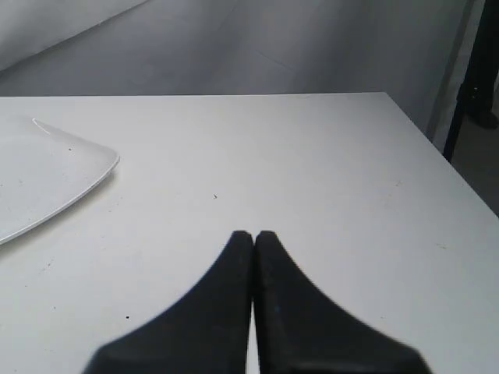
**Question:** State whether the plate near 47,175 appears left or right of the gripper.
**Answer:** Left!

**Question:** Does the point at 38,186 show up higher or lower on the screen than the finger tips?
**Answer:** In the image, the point at 38,186 appears higher than the finger tips.

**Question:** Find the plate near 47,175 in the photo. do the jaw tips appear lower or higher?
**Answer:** The jaw tips are lower in the photo.

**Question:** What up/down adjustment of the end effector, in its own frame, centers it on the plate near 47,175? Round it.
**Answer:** Move the gripper 0.09 meters down.

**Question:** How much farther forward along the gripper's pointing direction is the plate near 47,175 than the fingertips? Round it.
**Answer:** About 0.32 meters along the axis.

